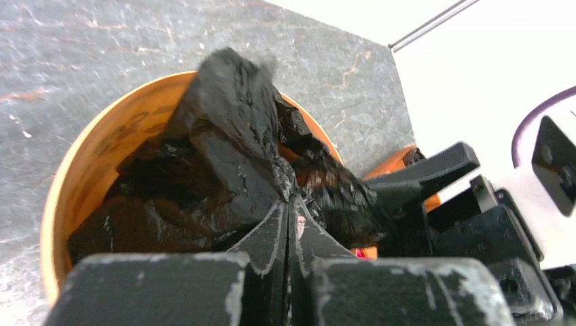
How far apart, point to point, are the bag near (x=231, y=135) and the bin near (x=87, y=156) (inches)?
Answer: approx. 3.9 inches
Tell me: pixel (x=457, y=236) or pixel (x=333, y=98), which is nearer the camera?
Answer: pixel (x=457, y=236)
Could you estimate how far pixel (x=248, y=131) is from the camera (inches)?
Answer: approx. 6.9 inches
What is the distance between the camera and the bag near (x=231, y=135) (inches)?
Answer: approx. 6.8 inches
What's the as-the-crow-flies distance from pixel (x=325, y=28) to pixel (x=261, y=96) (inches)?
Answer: approx. 24.9 inches
